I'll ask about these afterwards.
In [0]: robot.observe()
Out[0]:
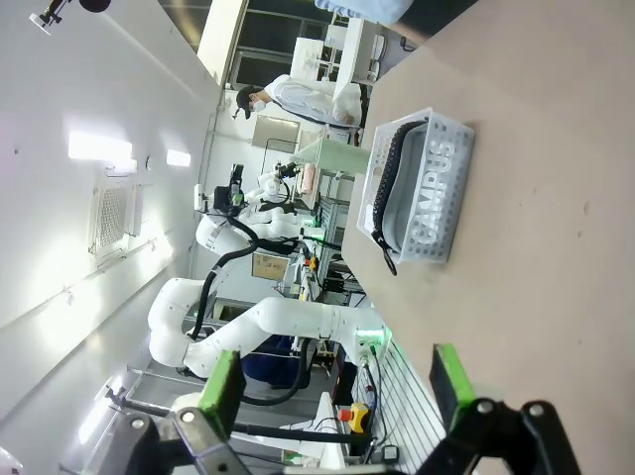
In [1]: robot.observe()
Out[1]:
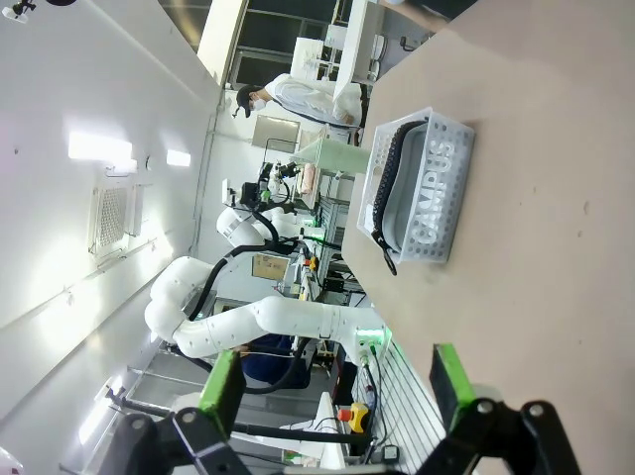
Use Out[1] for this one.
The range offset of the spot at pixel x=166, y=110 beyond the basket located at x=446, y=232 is 3117mm.
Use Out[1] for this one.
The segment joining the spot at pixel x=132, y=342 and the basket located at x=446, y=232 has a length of 3950mm.
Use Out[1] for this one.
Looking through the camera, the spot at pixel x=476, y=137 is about 448mm away.
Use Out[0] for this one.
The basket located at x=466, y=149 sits 450mm from the camera.
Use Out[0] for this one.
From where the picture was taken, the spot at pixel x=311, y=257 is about 2615mm away.
